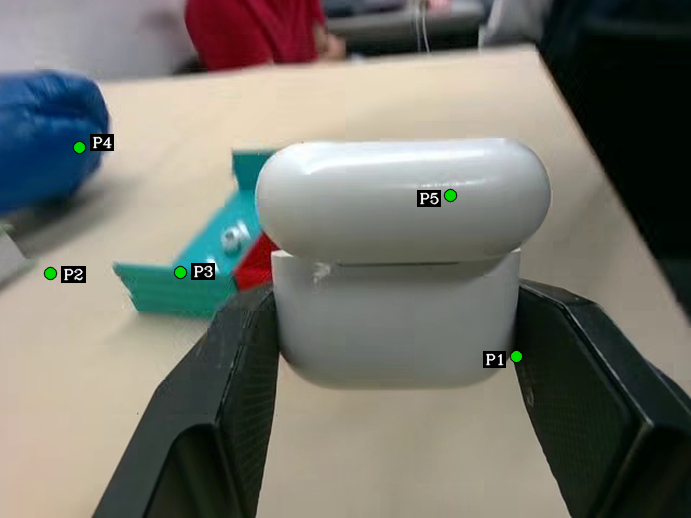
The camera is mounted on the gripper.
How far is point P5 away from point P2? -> 12.7 inches.
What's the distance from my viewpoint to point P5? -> 2.8 inches.
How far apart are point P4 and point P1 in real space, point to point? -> 14.8 inches.
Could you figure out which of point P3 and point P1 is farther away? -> Point P3.
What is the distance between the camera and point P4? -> 13.6 inches.
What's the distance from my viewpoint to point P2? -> 11.8 inches.
